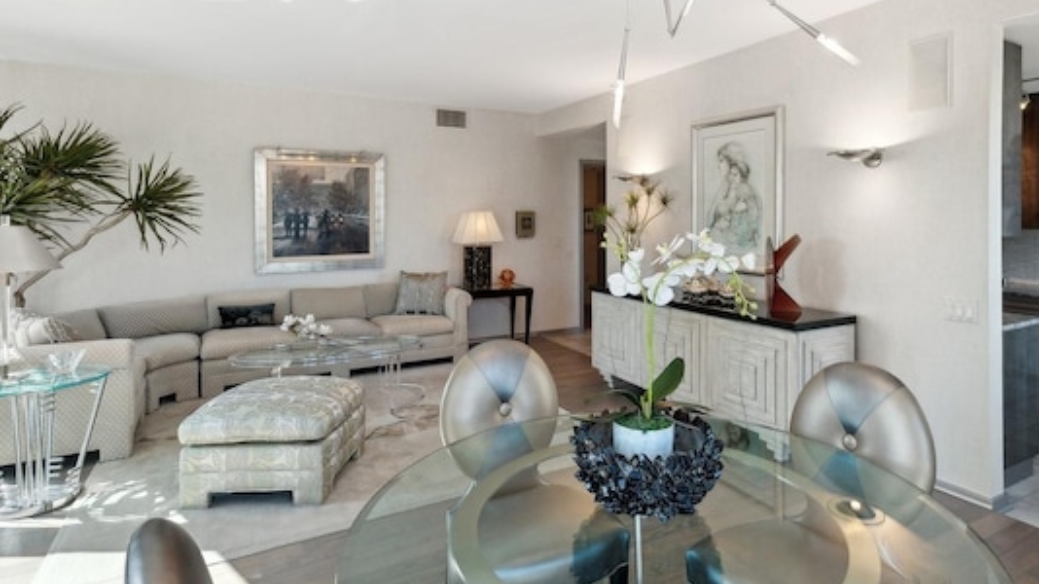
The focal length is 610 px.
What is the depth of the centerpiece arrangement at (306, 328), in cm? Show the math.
Opposite edges: (280, 327), (331, 327)
Physical size ≈ 39.1 cm
Size in the image = 331 - 280 = 51 px
Depth = focal length * physical size / size in the image = 610 * 39.1 / 51 = 467.7 cm
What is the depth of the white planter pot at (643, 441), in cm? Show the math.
Opposite edges: (612, 439), (674, 440)
Physical size ≈ 16.7 cm
Size in the image = sqrt((674 - 612)^2 + (440 - 439)^2) = 62 px
Depth = focal length * physical size / size in the image = 610 * 16.7 / 62 = 164.3 cm
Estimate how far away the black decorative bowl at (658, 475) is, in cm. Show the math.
Opposite edges: (575, 470), (723, 468)
Physical size ≈ 37.6 cm
Size in the image = sqrt((723 - 575)^2 + (470 - 468)^2) = 148 px
Depth = focal length * physical size / size in the image = 610 * 37.6 / 148 = 155.0 cm
